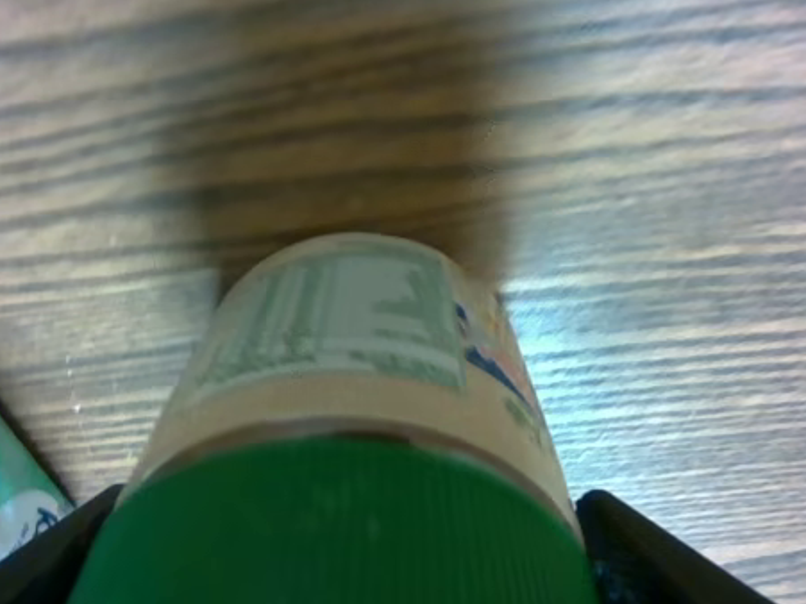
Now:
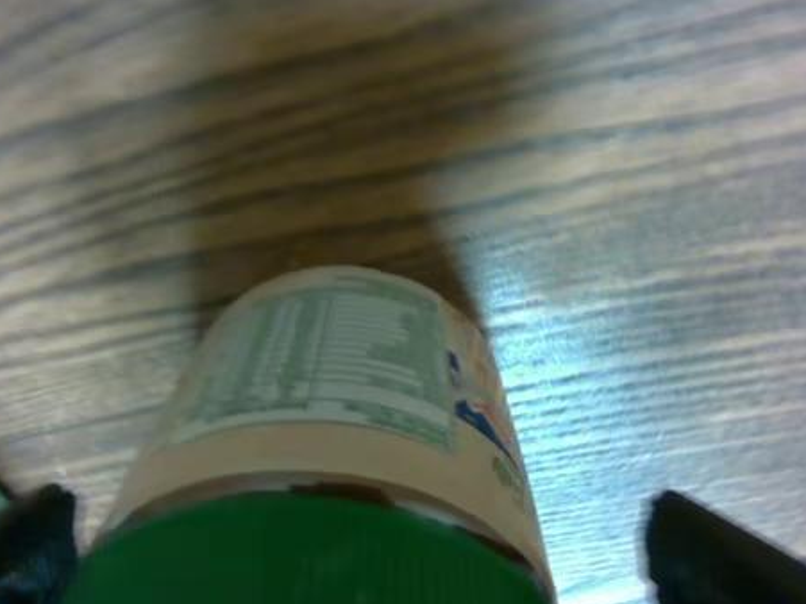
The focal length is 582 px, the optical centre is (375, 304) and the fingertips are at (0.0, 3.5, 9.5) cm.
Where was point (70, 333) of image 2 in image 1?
[109, 259]
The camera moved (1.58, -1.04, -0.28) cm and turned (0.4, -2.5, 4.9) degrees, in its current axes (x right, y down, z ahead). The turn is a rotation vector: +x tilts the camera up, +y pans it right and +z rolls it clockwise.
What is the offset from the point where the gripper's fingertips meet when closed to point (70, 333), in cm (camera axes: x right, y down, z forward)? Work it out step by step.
In image 1: (109, 259)
Lens distortion: small
Without the rotation = (109, 259) rotated by (-0.4, 2.5, -4.9) degrees = (137, 285)
Disparity in x = 137 - 70 = 67 px
Pixels from centre = 137 - 375 = -238 px
Depth = (focal length · move right - pixels from centre · move ahead) / disparity = (582 · 1.58 - (-238) · (-0.28)) / 67 = (919.56 - 66.64) / 67 = 852.92 / 67 = 12.7 cm
Right of the camera = (x - centre x) · depth / focal length = (70 - 375) · 12.7 / 582 = -6.7 cm
Down from the camera = (y - centre y) · depth / focal length = (333 - 304) · 12.7 / 582 = 0.6 cm
From the fingertips = (right, down, depth) - fingertips = (-6.7, 0.6, 12.7) - (0.0, 3.5, 9.5) = (-6.7, -2.9, 3.2) cm
Is that point where the fingertips would close? no
